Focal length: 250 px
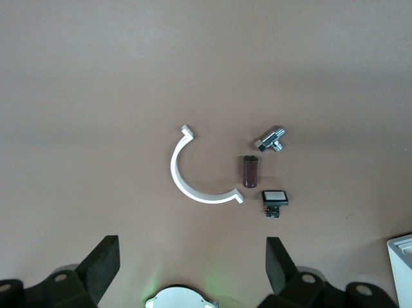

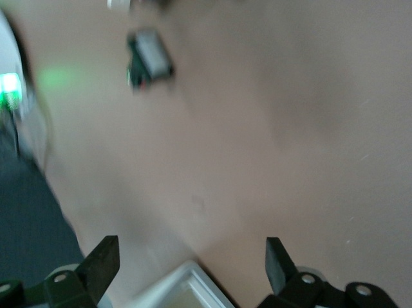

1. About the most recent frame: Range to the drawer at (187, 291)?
Roughly 352 mm.
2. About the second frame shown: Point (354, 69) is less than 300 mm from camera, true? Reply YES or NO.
YES.
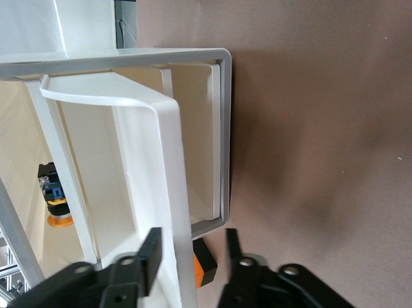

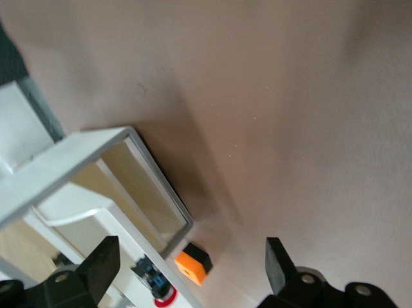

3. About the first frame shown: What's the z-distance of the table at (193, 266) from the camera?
Roughly 632 mm.
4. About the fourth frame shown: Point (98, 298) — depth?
Roughly 129 mm.
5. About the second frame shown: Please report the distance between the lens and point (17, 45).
Roughly 453 mm.
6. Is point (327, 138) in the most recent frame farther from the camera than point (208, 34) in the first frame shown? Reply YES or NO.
NO.
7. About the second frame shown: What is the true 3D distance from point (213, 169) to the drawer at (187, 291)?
Roughly 189 mm.
